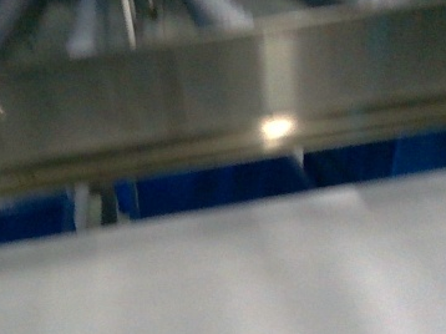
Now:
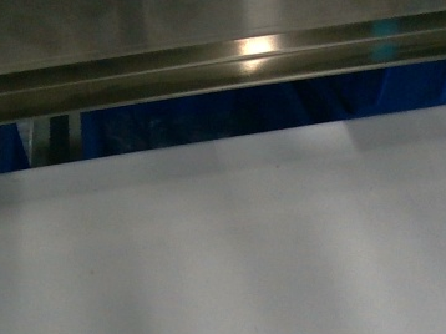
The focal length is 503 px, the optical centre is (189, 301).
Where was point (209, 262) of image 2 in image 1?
[249, 291]
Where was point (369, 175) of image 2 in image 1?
[378, 224]
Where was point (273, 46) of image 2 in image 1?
[292, 122]
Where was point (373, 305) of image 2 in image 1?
[388, 320]
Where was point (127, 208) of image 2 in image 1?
[180, 254]
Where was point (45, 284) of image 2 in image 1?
[114, 310]
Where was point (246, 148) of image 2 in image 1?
[275, 209]
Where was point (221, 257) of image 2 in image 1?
[258, 287]
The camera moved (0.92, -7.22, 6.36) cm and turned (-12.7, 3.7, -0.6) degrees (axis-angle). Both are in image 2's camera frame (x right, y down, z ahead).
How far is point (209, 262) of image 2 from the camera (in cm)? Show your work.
In image 1: (249, 291)
Lens distortion: small
Corrected for the turn = (249, 291) rotated by (12.7, -3.7, 0.6) degrees = (218, 178)
Parallax in y = 178 - 262 = -84 px
Pixels from centre = 178 - 301 = -123 px
Depth = (focal length * move down - pixels from centre * move ahead) / parallax = (503 * (-7.22) - (-123) * 6.36) / (-84) = (-3631.66 - (-782.28)) / (-84) = -2849.38 / (-84) = 33.9 cm
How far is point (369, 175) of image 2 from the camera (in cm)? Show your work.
In image 1: (378, 224)
Lens distortion: small
Corrected for the turn = (378, 224) rotated by (12.7, -3.7, 0.6) degrees = (353, 109)
Parallax in y = 109 - 175 = -66 px
Pixels from centre = 109 - 301 = -192 px
Depth = (focal length * move down - pixels from centre * move ahead) / parallax = (503 * (-7.22) - (-192) * 6.36) / (-66) = (-3631.66 - (-1221.12)) / (-66) = -2410.54 / (-66) = 36.5 cm
